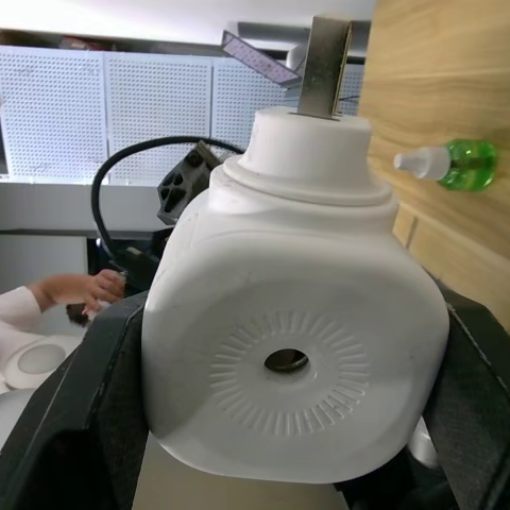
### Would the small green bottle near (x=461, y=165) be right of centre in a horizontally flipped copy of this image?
No

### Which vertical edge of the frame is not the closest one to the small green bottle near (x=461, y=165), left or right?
Left

